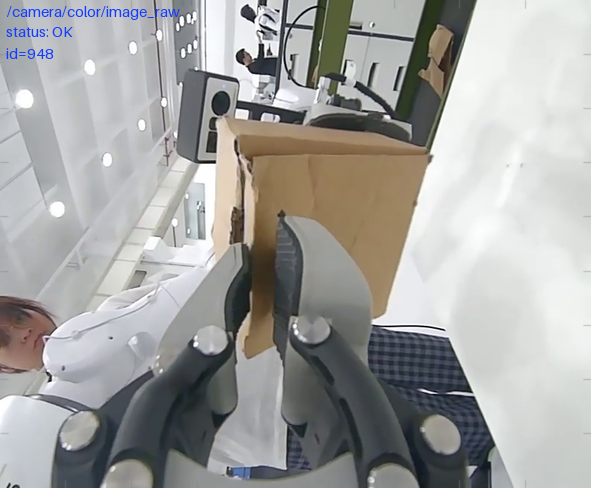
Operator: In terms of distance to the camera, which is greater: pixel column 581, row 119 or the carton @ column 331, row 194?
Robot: pixel column 581, row 119
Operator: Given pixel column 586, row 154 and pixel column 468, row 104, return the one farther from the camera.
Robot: pixel column 468, row 104
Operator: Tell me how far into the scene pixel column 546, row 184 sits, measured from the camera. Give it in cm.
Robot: 33.4
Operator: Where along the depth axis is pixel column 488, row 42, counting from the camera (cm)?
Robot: 42.6
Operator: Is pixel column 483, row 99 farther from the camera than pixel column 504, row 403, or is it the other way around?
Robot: pixel column 483, row 99
